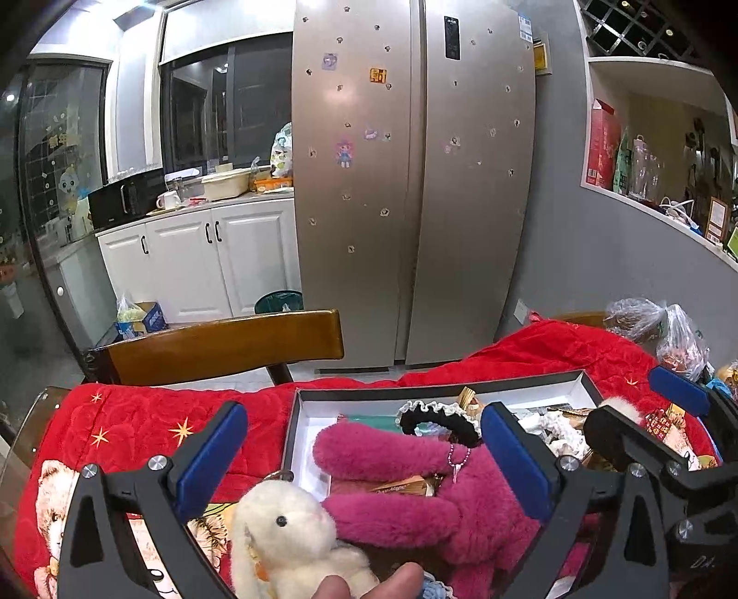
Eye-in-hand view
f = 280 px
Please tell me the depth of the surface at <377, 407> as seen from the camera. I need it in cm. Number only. 24.8
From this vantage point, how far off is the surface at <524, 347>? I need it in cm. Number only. 32.6
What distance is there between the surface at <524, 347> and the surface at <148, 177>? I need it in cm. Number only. 187.3
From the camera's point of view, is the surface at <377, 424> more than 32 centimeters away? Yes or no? No
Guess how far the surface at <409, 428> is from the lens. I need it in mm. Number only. 215
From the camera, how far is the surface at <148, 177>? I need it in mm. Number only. 1137
